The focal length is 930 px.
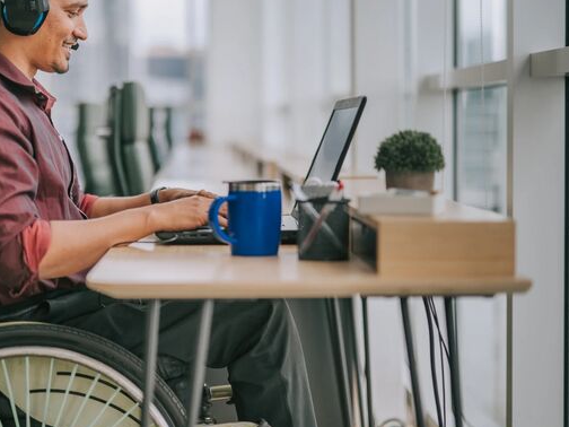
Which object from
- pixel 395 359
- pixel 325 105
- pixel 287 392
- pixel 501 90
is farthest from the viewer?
pixel 325 105

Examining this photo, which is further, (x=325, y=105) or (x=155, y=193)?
(x=325, y=105)

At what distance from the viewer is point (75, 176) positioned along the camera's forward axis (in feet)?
6.67

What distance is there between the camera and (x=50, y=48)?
1838mm

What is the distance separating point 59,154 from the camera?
1.87 metres

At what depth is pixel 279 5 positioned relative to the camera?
7231 mm

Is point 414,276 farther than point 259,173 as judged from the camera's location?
No

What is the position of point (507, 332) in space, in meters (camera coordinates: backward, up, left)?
(-1.95, -0.25, -0.46)

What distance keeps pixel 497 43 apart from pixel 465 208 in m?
1.70

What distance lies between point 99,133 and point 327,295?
3006 millimetres

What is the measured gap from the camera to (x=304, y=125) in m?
5.10

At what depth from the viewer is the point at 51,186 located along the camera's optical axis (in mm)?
1728

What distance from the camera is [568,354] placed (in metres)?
1.98

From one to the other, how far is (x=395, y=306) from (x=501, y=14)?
105 cm

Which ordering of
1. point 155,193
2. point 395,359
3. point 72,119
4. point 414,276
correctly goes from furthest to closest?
point 72,119 → point 395,359 → point 155,193 → point 414,276

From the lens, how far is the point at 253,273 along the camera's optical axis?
4.46ft

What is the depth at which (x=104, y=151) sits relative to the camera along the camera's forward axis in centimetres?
502

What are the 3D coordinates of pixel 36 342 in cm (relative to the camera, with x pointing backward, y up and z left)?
(-147, -20, 39)

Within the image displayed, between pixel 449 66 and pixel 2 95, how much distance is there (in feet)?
5.48

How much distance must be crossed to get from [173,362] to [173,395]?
0.48ft

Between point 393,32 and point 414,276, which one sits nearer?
point 414,276

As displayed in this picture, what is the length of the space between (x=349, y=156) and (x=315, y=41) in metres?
1.70

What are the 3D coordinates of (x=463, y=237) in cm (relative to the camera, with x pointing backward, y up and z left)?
(-134, -3, -26)
